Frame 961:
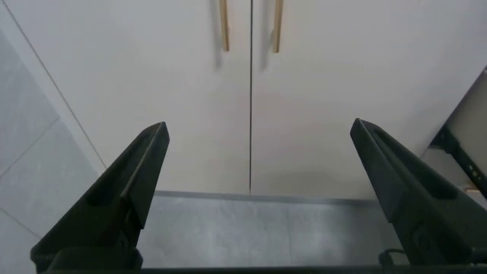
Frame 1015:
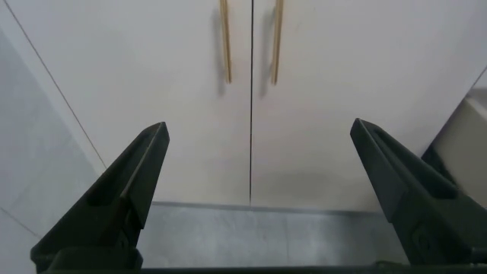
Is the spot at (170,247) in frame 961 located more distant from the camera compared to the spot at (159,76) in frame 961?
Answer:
yep
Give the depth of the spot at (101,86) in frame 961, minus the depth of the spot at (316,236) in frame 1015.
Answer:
-11.8 inches
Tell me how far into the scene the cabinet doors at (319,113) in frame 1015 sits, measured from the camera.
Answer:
19.1 inches
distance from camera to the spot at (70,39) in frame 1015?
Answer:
15.7 inches
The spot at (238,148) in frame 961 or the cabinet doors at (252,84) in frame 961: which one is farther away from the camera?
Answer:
the spot at (238,148) in frame 961
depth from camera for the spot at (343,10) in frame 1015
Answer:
13.9 inches
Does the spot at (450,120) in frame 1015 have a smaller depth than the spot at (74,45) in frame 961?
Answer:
nope
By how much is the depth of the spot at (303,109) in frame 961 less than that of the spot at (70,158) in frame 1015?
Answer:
3.3 inches
